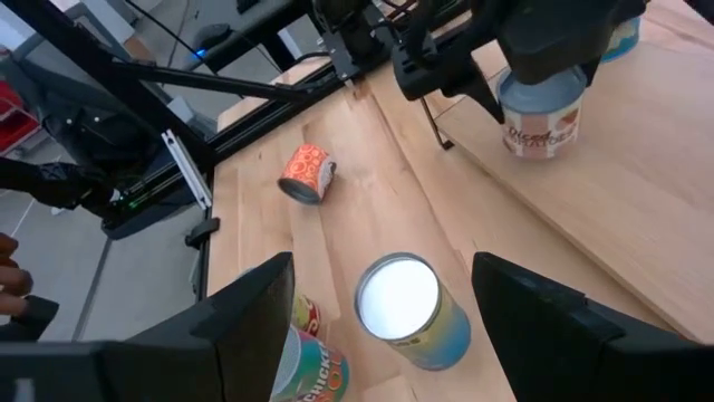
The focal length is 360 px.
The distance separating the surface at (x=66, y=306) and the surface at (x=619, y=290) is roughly ten feet.
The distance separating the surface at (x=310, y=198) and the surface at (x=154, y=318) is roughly six feet.
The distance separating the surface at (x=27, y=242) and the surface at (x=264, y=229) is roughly thirteen feet.
